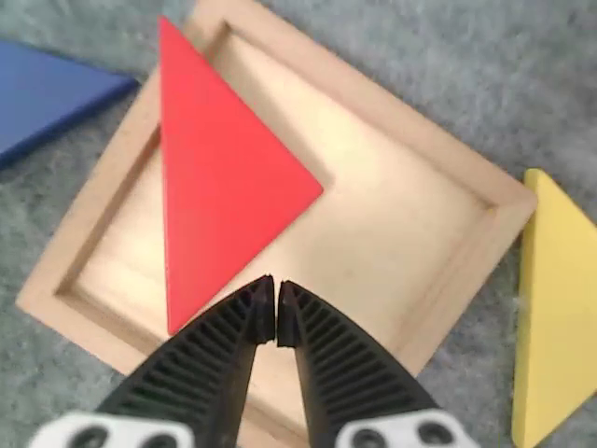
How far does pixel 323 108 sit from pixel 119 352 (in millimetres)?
107

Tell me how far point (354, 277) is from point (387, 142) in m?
0.047

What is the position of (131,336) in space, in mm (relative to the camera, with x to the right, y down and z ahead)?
(-56, 41, 148)

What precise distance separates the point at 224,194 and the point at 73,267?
5.9 cm

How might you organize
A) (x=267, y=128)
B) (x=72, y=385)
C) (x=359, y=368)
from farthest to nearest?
(x=72, y=385) → (x=267, y=128) → (x=359, y=368)

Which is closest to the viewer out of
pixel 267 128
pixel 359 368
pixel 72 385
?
pixel 359 368

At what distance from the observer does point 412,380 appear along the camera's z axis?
0.286ft

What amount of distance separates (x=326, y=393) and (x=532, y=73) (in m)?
0.124

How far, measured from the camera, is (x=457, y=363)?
0.151 meters

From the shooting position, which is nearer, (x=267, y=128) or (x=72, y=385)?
(x=267, y=128)

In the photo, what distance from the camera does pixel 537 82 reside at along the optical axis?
0.464 feet

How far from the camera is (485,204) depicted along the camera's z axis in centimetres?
14.0

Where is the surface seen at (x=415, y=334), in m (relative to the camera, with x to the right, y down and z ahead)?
(0.042, 0.040, 0.148)

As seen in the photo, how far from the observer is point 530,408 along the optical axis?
14.4 centimetres

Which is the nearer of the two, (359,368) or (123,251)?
(359,368)

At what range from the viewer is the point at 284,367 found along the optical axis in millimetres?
150

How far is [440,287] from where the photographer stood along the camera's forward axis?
0.146m

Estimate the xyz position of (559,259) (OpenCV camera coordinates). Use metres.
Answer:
(0.087, 0.014, 0.140)

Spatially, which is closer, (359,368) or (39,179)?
(359,368)

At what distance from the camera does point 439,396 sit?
152 millimetres

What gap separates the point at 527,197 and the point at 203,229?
105mm

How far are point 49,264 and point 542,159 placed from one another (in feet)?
0.557

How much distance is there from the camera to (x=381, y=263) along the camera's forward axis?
14.6 cm
